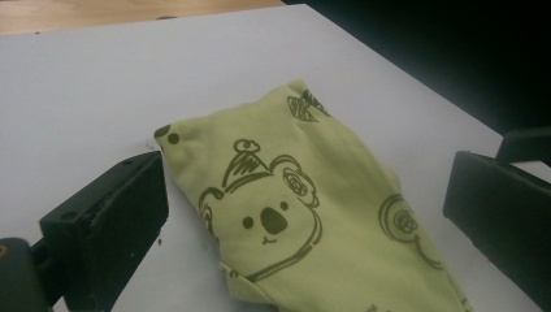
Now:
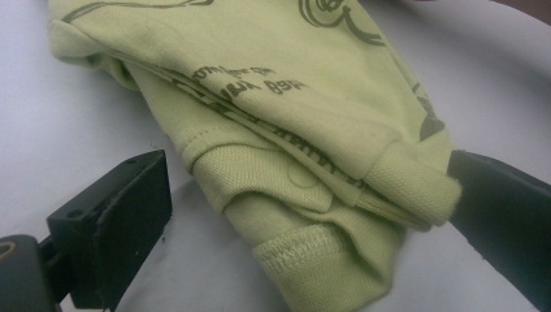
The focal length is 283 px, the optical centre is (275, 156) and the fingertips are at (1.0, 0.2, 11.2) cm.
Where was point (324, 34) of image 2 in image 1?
[397, 249]
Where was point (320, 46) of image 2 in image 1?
[395, 261]
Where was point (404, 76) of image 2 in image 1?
[456, 292]
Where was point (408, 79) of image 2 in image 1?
[459, 295]
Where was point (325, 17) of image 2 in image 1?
[399, 235]
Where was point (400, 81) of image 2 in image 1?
[453, 297]
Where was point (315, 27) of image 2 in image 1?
[390, 240]
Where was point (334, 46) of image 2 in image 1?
[406, 263]
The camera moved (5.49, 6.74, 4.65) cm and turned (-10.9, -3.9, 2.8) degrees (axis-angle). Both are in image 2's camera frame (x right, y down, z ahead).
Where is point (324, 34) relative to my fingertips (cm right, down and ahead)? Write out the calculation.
Match in image 1: (397, 249)
Lens distortion: small
Corrected for the turn = (397, 249) rotated by (10.9, 3.9, -2.8) degrees = (418, 188)
Shift in y = 188 - 34 = 154 px
Pixels from centre = 188 - 156 = 32 px
Depth = (focal length × move down - pixels from centre × move ahead) / shift = (283 × 6.74 - 32 × 4.65) / 154 = (1907.42 - 148.8) / 154 = 1758.62 / 154 = 11.4 cm
Right of the camera = (x - centre x) × depth / focal length = (324 - 275) × 11.4 / 283 = 2.0 cm
Down from the camera = (y - centre y) × depth / focal length = (34 - 156) × 11.4 / 283 = -4.9 cm
Offset = (right, down, depth) - fingertips = (2.0, -4.9, 11.4) - (1.0, 0.2, 11.2) = (1.0, -5.1, 0.2) cm
Between the fingers? no
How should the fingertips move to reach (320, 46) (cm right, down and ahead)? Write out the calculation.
Match in image 1: (395, 261)
Lens distortion: small
Corrected for the turn = (395, 261) rotated by (10.9, 3.9, -2.8) degrees = (416, 199)
Shift in y = 199 - 46 = 153 px
Pixels from centre = 199 - 156 = 43 px
Depth = (focal length × move down - pixels from centre × move ahead) / shift = (283 × 6.74 - 43 × 4.65) / 153 = (1907.42 - 199.95) / 153 = 1707.47 / 153 = 11.2 cm
Right of the camera = (x - centre x) × depth / focal length = (320 - 275) × 11.2 / 283 = 1.8 cm
Down from the camera = (y - centre y) × depth / focal length = (46 - 156) × 11.2 / 283 = -4.4 cm
Offset = (right, down, depth) - fingertips = (1.8, -4.4, 11.2) - (1.0, 0.2, 11.2) = (0.8, -4.6, 0.0) cm
Between the fingers? no
